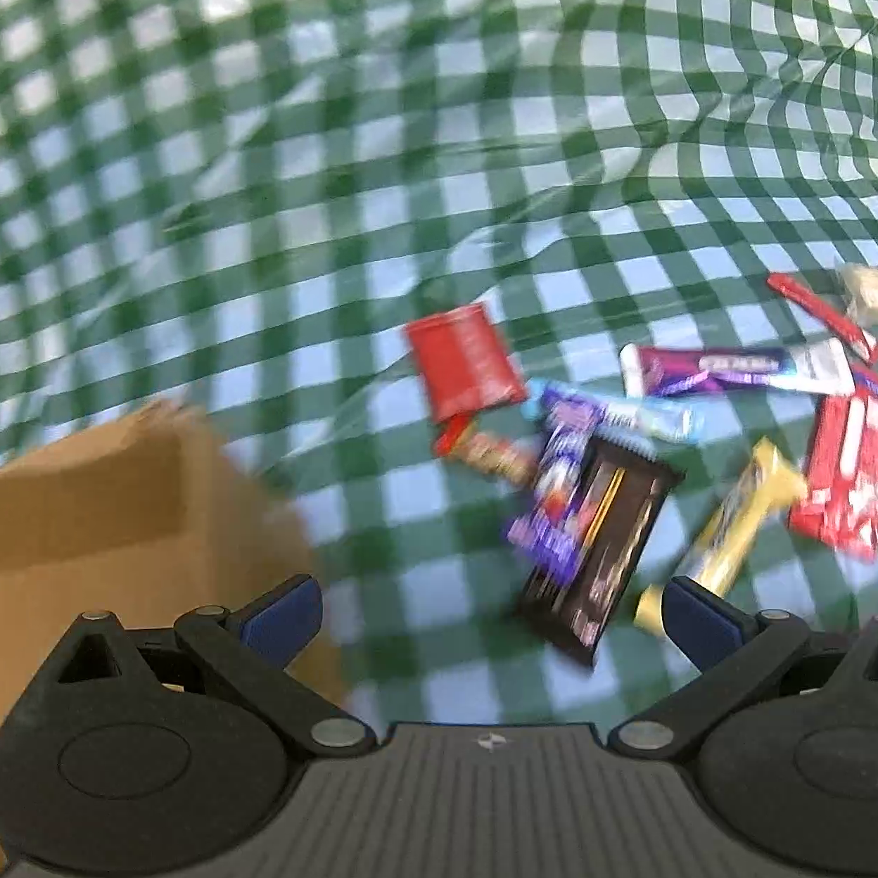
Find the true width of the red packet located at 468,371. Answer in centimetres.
approximately 5.1 centimetres
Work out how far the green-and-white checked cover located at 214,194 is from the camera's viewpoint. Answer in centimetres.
approximately 29.4 centimetres
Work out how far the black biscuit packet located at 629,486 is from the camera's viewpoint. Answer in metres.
approximately 0.263 metres
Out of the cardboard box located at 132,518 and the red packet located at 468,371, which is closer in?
the cardboard box
